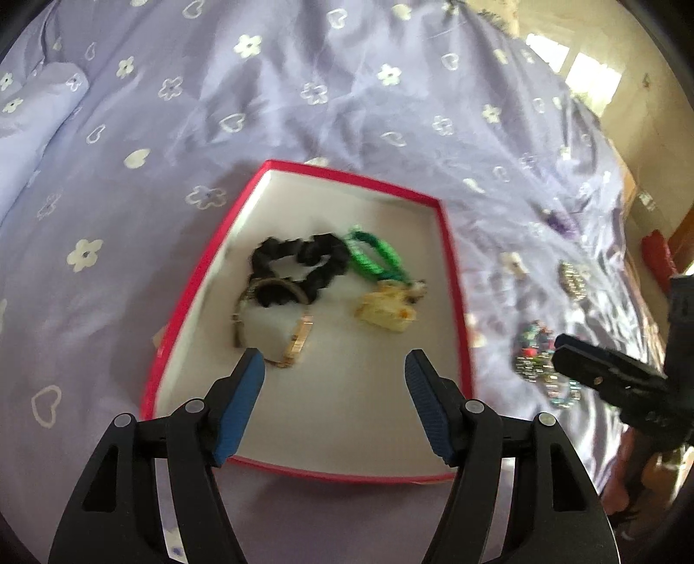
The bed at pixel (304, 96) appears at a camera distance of 34.2 centimeters.
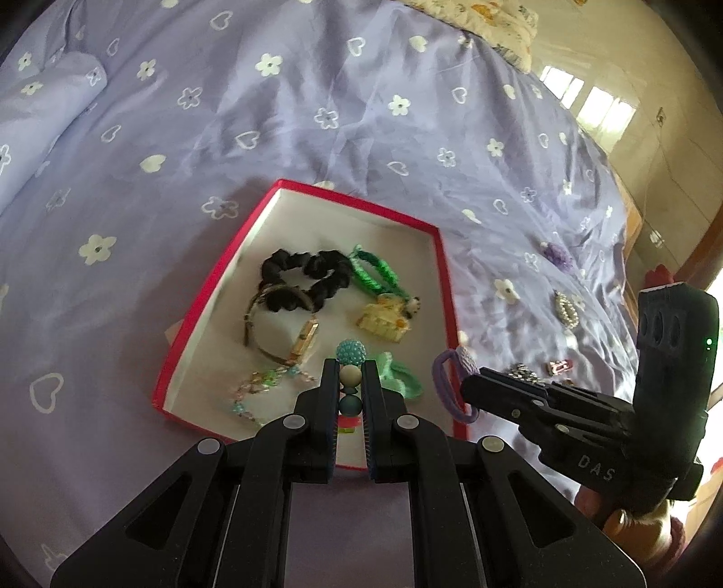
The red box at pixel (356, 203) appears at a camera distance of 33.1 centimeters.
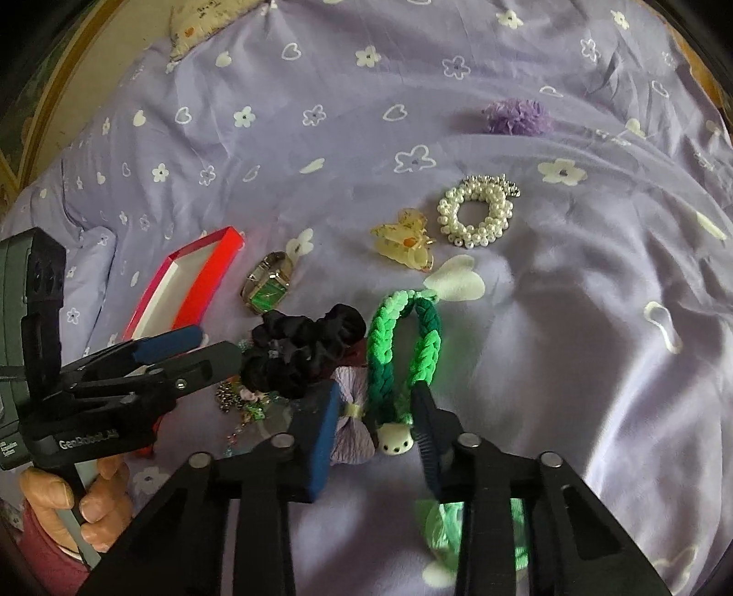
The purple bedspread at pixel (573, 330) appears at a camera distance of 11.2 centimeters.
